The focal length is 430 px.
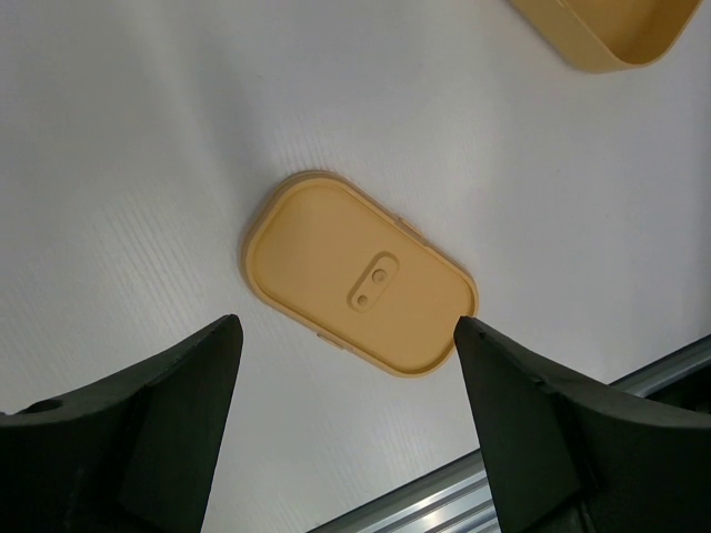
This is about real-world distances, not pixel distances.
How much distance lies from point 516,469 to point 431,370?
0.250 m

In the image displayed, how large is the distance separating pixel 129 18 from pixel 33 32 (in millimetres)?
48

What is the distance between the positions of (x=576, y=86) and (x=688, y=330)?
0.935ft

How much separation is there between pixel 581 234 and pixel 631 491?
344mm

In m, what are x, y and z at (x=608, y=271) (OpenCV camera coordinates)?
(0.224, 0.001, 0.383)

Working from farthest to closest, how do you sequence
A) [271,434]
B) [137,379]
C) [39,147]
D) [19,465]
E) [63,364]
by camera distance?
[271,434], [63,364], [39,147], [137,379], [19,465]

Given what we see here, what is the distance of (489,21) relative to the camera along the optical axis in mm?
292

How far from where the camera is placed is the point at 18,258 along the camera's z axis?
0.253 m

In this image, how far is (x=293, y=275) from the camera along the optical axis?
11.65 inches

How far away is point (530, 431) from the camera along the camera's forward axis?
0.091 metres

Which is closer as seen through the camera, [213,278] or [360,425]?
[213,278]

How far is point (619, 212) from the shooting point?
1.210ft

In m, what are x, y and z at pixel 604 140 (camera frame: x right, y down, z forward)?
(0.199, -0.105, 0.345)

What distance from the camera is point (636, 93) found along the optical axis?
34.1 centimetres

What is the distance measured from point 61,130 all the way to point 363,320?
22.2 centimetres

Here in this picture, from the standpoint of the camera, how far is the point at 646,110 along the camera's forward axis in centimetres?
34.8

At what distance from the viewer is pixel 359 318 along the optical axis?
0.319 meters

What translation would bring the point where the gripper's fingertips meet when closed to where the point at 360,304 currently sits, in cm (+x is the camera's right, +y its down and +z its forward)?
(0.4, 0.6, 16.6)

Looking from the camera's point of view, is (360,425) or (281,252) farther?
(360,425)

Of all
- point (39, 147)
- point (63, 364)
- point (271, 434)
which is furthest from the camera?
point (271, 434)

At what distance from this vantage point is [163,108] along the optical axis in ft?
0.830

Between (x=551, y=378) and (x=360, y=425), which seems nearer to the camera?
(x=551, y=378)

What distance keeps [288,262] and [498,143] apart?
0.177 meters

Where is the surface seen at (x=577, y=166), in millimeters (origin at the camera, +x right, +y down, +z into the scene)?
(176, -84, 344)

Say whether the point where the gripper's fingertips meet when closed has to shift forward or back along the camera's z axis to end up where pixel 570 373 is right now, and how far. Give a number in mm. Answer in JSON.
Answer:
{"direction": "back", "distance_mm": 54}

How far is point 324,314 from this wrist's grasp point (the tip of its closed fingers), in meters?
0.163

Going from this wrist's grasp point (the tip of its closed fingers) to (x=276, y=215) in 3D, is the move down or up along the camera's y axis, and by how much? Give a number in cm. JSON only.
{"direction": "up", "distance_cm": 5.5}
